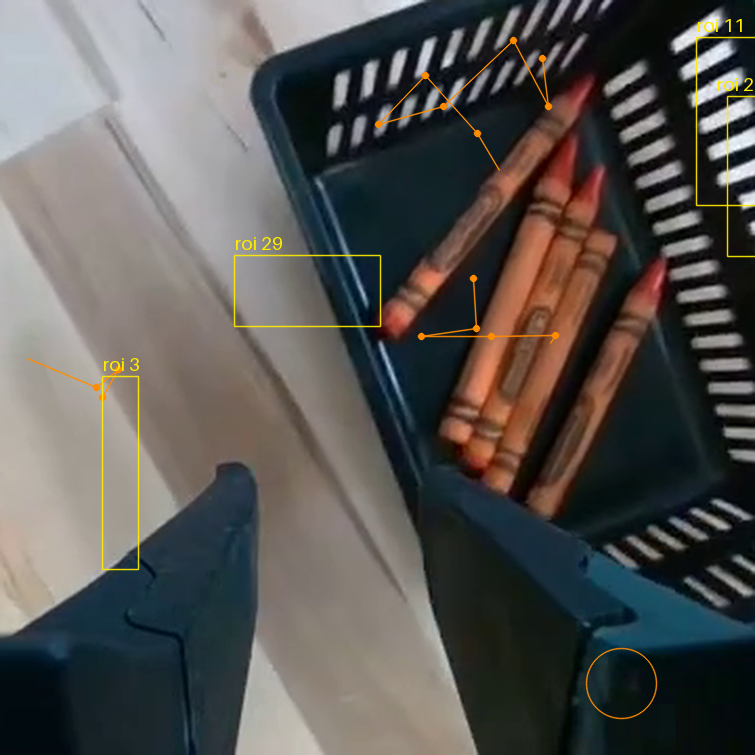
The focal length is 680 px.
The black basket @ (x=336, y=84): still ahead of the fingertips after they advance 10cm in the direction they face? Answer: no
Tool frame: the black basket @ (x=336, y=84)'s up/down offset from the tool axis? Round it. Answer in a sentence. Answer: Aligning the fingers with the black basket @ (x=336, y=84), as seen in the wrist camera, takes a vertical move of 6cm up.
